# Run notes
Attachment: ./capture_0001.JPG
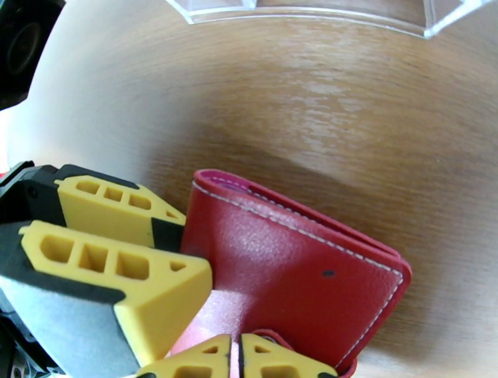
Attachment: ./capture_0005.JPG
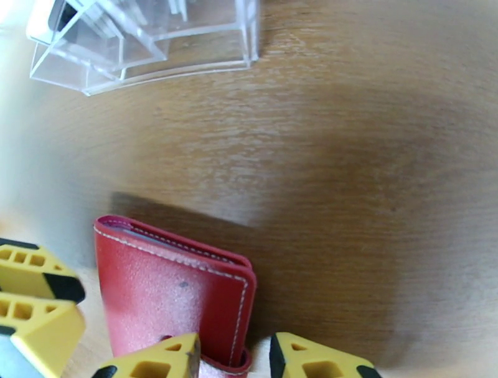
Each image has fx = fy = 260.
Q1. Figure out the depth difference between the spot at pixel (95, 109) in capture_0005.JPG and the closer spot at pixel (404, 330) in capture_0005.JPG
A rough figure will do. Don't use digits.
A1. three centimetres

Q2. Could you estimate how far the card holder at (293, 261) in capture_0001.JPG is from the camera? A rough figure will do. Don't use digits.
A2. seven centimetres

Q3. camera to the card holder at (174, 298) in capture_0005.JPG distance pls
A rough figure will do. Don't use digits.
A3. nine centimetres

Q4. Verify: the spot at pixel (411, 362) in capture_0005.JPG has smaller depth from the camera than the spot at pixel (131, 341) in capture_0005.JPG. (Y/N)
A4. Y

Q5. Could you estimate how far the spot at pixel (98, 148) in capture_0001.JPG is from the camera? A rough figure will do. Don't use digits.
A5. fourteen centimetres

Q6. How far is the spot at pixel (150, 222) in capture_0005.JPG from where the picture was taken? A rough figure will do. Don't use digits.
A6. eleven centimetres

